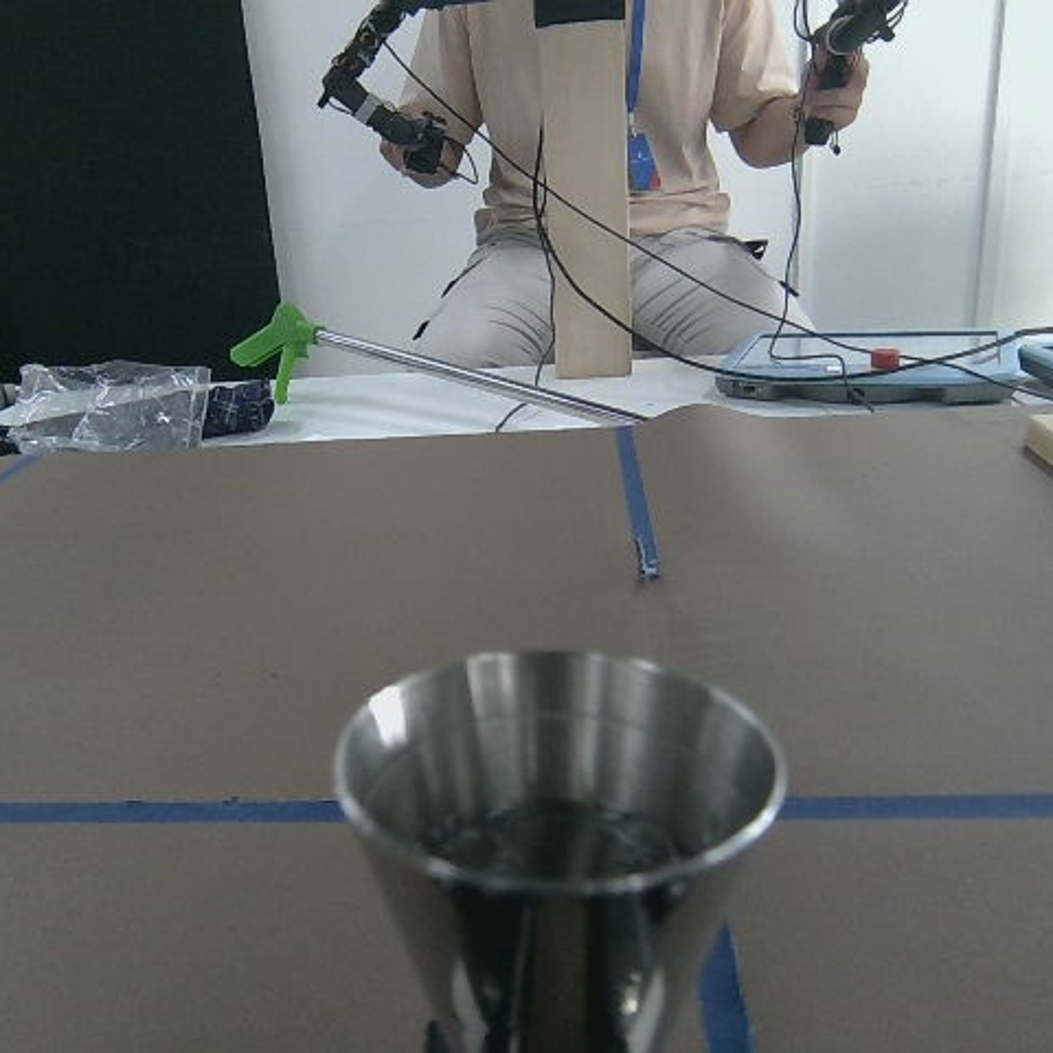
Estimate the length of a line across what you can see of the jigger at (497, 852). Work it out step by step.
Physical size ≈ 6.0 cm
Opposite edges: (365, 852), (744, 852)
Apparent size = 744 − 365 = 379 px
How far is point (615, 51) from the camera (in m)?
1.129
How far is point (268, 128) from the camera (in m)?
2.389
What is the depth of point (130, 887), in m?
0.276
